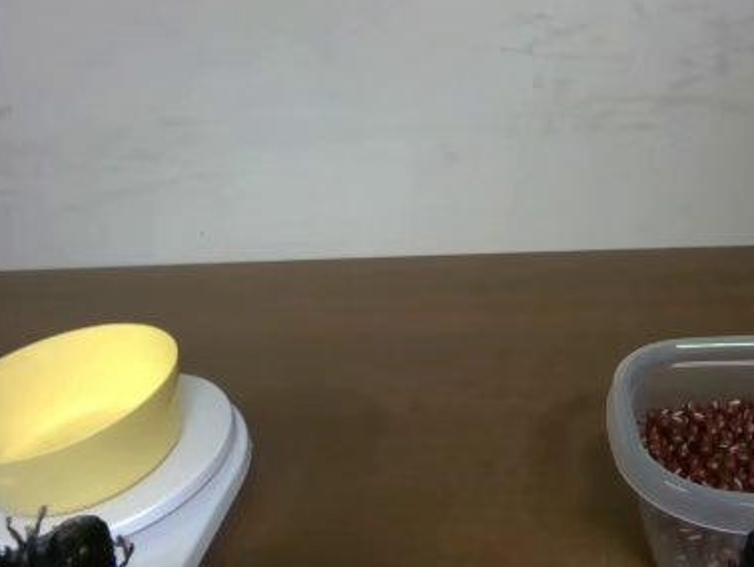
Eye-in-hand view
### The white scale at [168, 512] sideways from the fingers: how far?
0.130 metres left, more or less.

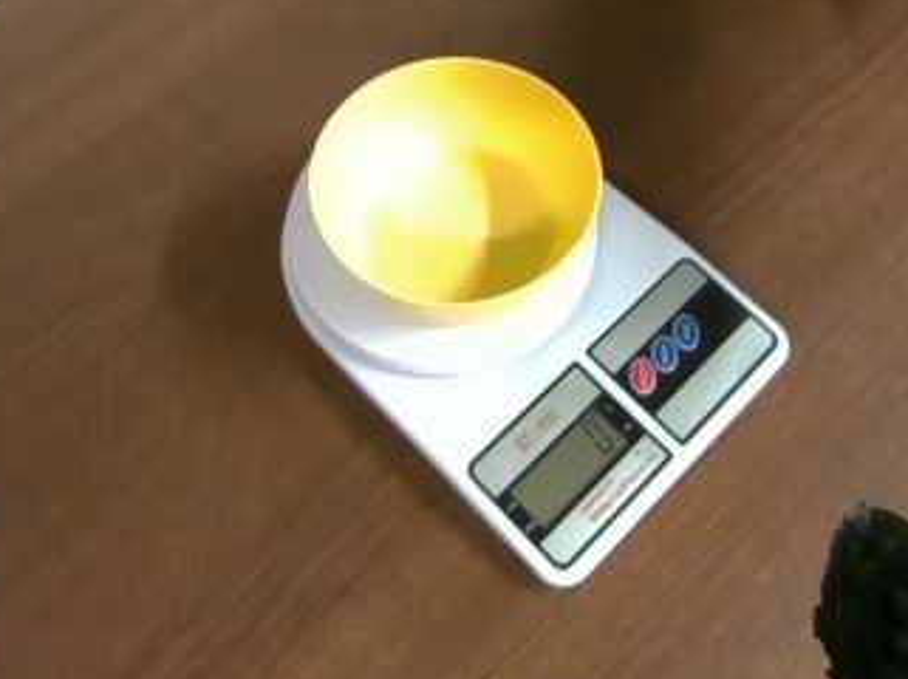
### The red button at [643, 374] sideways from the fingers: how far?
0.098 metres right, more or less.

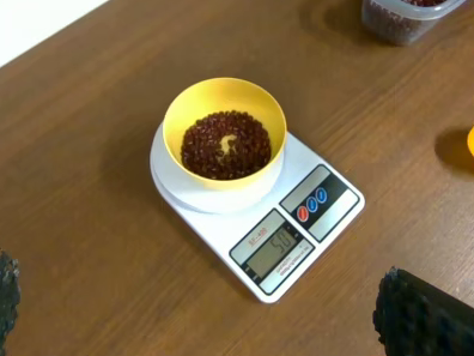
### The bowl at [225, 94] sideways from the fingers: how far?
0.022 metres right, more or less.

